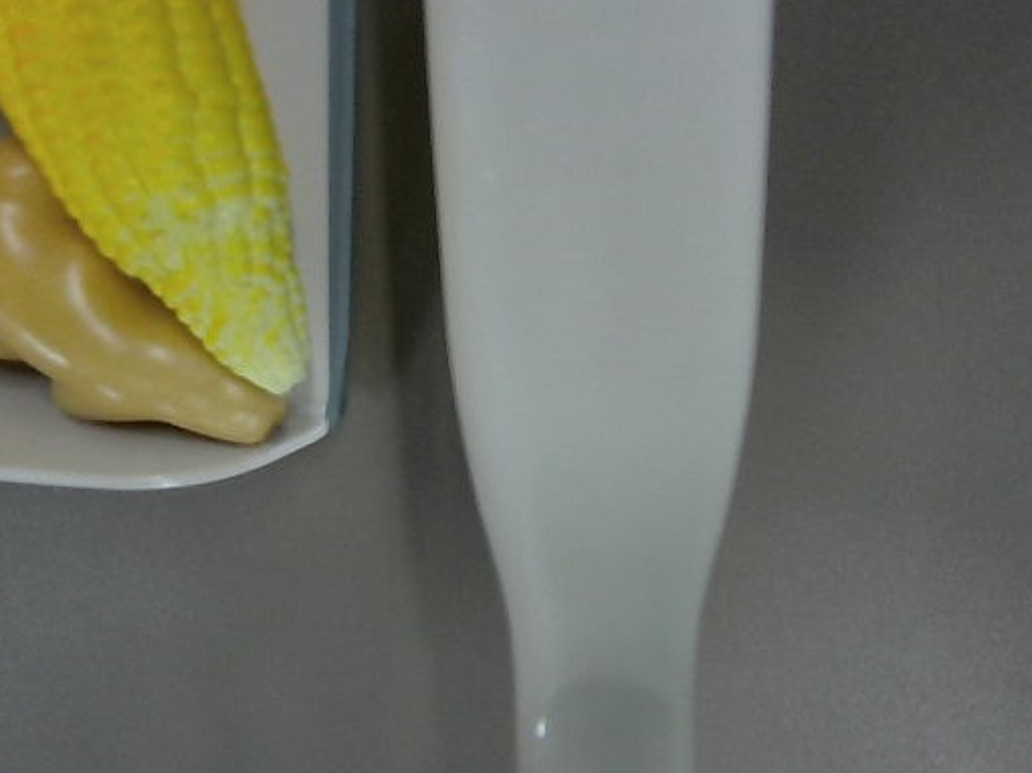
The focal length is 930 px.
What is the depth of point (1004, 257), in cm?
17.8
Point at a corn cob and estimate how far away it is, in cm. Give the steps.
Pixel: (89, 5)
Opposite edges: (40, 167), (247, 41)
Apparent size = √((247 - 40)² + (167 - 41)²) = 242 px
Physical size ≈ 4.3 cm
Depth = focal length · physical size / apparent size = 930 · 4.3 / 242 = 16.5 cm
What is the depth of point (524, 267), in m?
0.114
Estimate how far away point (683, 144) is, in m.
0.110
